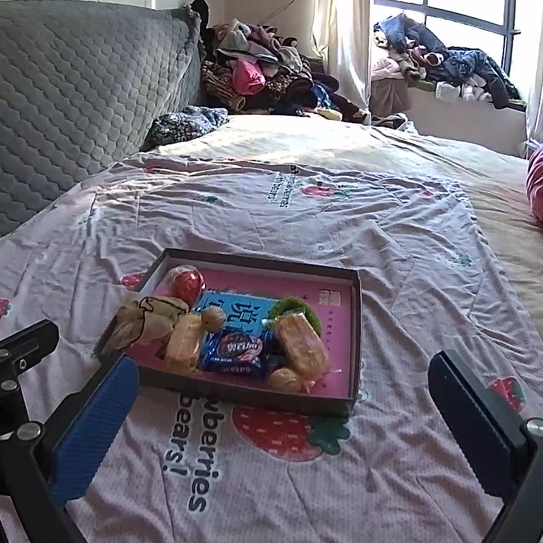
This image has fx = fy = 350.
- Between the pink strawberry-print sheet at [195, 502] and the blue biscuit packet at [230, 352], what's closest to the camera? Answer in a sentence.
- In this photo, of the pink strawberry-print sheet at [195, 502] and the blue biscuit packet at [230, 352], the one closer to the camera is the pink strawberry-print sheet.
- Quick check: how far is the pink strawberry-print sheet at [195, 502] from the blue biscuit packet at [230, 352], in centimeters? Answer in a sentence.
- distance from the pink strawberry-print sheet at [195, 502] to the blue biscuit packet at [230, 352] is roughly 17.2 cm
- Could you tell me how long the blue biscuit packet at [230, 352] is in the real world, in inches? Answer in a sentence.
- The estimate for the length of the blue biscuit packet at [230, 352] is 2.9 in.
